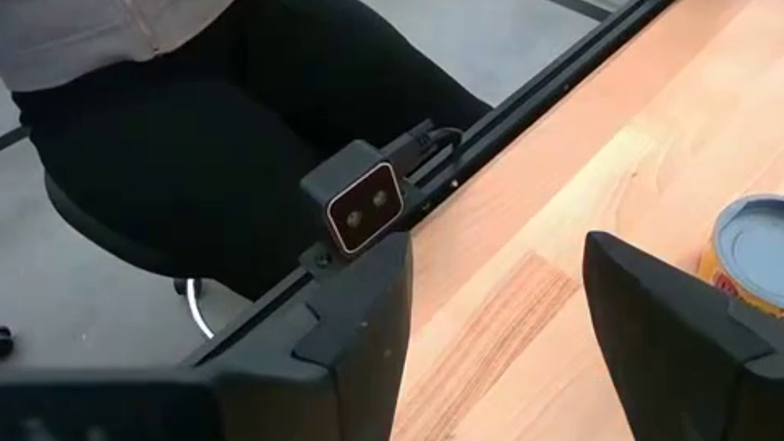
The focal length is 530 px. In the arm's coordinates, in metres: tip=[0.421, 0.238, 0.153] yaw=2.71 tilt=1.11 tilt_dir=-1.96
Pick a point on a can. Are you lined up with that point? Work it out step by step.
Can: pixel (779, 260)
Spot straight below the gripper: below the image
Gap right in the image ≈ 0.133 m
Gap up in the image ≈ 0.077 m
Image right, in the arm's axes = (cos(yaw), sin(yaw)) = (cos(2.71), sin(2.71)) = (-0.908, 0.418)
Image up, in the arm's axes = (-sin(yaw), cos(yaw)) = (-0.418, -0.908)
Move = gap right · image right + gap up · image up = 0.133 · (-0.908, 0.418) + 0.077 · (-0.418, -0.908) = (-0.153, -0.014) m
New position = tip + move = (0.421, 0.238) + (-0.153, -0.014) = (0.268, 0.224) m
Length of the move = √((-0.153)² + (-0.014)²) = 0.154 m
Lined up (within 0.02 m)? 0.154 ≥ 0.02, so no
